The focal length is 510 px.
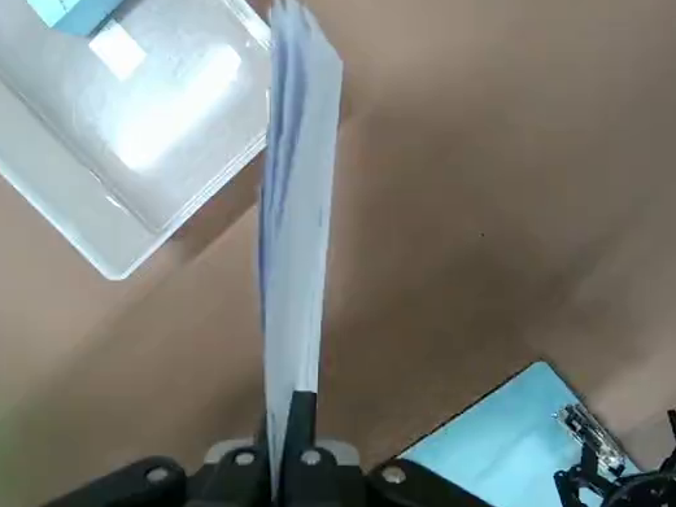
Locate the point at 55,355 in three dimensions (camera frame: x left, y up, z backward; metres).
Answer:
(0.324, -0.117, -0.561)

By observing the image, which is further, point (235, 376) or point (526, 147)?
point (235, 376)

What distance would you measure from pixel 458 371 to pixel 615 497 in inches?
7.08

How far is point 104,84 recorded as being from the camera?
476mm

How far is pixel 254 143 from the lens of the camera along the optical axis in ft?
1.600

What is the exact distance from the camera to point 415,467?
0.104 metres

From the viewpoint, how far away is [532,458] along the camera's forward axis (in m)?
0.582

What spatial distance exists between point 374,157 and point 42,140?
320 millimetres

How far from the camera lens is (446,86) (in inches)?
18.60

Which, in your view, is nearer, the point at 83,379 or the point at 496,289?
the point at 496,289

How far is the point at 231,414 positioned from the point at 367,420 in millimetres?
157

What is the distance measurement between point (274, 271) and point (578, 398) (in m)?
0.529

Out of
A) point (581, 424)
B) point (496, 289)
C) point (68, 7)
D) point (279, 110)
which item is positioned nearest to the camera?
point (279, 110)

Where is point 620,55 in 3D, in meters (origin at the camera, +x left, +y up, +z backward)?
(-0.256, 0.180, -0.462)

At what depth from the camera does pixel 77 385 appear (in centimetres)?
57.1

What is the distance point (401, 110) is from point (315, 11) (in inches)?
4.71

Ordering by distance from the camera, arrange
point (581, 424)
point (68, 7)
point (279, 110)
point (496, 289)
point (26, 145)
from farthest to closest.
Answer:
point (581, 424), point (496, 289), point (26, 145), point (68, 7), point (279, 110)

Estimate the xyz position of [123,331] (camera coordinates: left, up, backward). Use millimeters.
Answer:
(238, -87, -550)

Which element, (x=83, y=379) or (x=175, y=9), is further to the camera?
(x=83, y=379)

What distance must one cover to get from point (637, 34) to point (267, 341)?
485 millimetres

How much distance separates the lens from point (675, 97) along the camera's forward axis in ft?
1.545

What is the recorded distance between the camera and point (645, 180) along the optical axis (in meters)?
0.492

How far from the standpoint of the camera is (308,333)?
0.490ft
